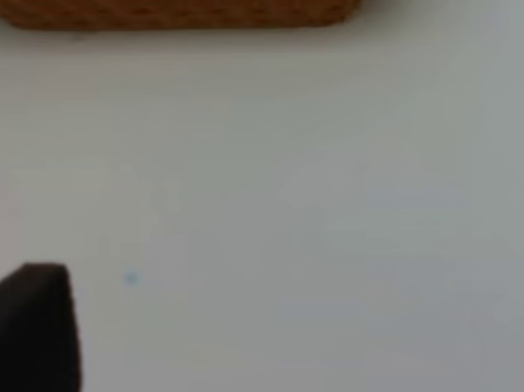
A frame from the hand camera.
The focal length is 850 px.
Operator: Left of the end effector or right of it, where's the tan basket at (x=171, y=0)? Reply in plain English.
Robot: Relative to my fingers, the tan basket is on my left.
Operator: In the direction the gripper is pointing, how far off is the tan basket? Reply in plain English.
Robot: In the pointing direction, the distance still to close between the jaws and the tan basket is 15.8 inches.
